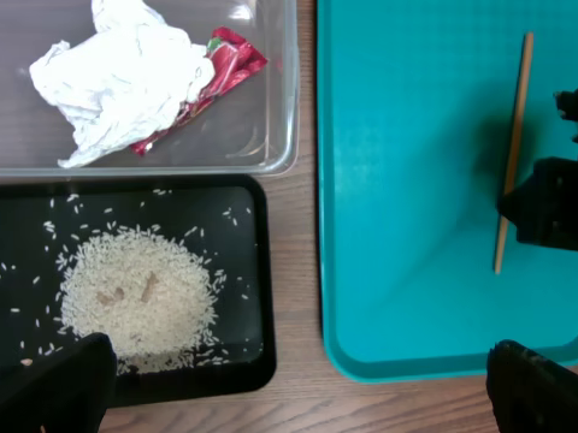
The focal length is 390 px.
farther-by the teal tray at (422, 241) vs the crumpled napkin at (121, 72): 7.1 cm
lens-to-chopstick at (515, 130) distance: 38.1 cm
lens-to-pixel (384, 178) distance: 37.3 cm
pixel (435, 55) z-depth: 37.1 cm
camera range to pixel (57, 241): 34.8 cm
